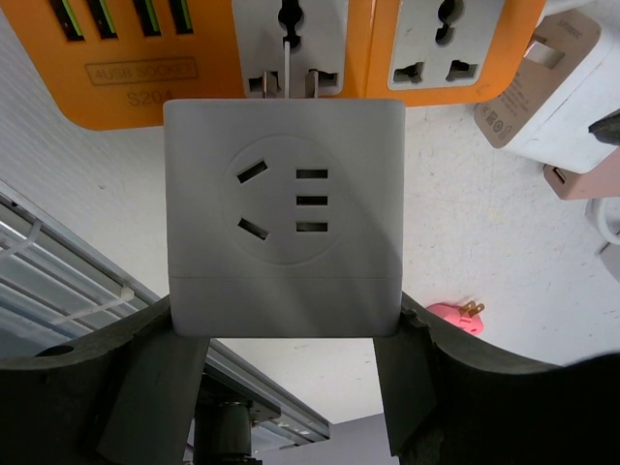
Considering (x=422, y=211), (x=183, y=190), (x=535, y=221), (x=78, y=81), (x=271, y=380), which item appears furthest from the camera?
(x=271, y=380)

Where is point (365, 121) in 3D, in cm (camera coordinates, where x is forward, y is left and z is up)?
(9.5, -1.4, 2.9)

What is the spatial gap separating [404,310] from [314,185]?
0.137 ft

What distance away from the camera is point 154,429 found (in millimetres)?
88

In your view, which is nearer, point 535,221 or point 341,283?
point 341,283

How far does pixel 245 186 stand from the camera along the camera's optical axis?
0.311 feet

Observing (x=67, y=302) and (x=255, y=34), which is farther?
(x=67, y=302)

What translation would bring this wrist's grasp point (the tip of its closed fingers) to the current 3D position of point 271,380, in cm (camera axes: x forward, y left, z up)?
(28.1, 3.8, -14.5)

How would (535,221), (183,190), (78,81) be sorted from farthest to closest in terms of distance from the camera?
(535,221), (78,81), (183,190)

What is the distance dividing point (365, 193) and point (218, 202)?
0.121 ft

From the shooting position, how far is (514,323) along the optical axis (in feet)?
1.285

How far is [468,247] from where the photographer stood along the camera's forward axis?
0.273m

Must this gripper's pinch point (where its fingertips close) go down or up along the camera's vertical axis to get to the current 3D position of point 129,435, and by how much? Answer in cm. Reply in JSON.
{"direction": "down", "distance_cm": 2.4}

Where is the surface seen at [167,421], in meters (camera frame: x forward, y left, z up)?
(0.096, 0.037, -0.047)

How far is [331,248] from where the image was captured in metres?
0.095

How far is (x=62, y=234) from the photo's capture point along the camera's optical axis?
21.7cm

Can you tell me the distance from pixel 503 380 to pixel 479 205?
8.27 inches

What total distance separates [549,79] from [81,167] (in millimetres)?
205

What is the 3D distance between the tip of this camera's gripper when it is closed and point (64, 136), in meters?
0.119

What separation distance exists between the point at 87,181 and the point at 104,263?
0.076 metres

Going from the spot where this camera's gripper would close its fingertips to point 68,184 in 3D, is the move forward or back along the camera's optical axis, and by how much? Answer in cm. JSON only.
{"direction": "forward", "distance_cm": 3.5}

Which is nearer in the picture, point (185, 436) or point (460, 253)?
point (185, 436)

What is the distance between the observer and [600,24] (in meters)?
0.131

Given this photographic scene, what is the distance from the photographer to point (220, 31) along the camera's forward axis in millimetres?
112

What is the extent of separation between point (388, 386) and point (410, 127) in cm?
12.4

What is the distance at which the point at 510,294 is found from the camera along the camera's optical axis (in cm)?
33.9

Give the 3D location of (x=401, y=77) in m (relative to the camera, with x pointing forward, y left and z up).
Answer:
(0.133, -0.032, 0.056)
